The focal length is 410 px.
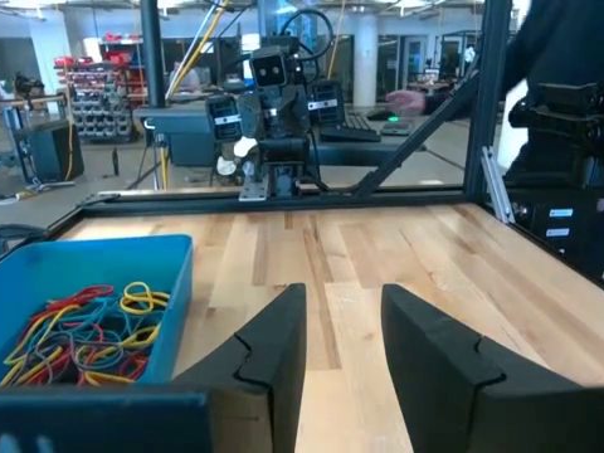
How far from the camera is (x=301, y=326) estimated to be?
3.26 inches

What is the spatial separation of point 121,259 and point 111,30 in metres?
4.34

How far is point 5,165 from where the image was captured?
3.59 metres

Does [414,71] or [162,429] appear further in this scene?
[414,71]

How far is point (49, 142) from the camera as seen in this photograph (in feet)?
11.10

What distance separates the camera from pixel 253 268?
0.57 metres

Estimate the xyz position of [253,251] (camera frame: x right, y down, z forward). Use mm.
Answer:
(-73, 37, 616)

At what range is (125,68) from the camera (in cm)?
399.2

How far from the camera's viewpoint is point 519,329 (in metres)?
0.44

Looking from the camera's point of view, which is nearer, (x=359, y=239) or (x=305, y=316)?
(x=305, y=316)

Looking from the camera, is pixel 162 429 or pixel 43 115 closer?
pixel 162 429

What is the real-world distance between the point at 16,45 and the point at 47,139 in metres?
1.30

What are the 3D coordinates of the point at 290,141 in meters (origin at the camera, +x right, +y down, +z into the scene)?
(-0.020, -0.145, 0.699)

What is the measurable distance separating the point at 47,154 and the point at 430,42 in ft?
11.30

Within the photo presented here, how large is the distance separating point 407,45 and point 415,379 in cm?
400.7

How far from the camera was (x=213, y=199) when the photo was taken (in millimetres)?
830

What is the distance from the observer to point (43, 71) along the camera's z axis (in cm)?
402.0
